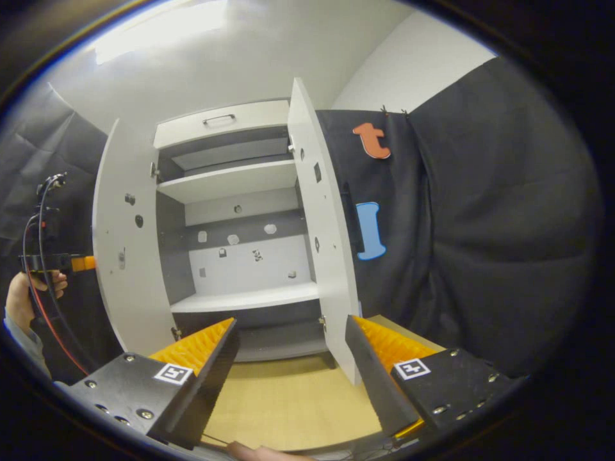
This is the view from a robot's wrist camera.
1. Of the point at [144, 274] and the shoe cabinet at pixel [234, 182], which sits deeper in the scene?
shoe cabinet at pixel [234, 182]
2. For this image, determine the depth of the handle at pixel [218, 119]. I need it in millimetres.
552
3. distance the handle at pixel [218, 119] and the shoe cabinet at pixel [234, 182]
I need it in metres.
0.272
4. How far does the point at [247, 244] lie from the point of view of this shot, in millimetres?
824
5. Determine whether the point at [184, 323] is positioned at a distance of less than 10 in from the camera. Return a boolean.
False
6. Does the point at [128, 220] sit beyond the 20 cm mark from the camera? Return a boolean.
True
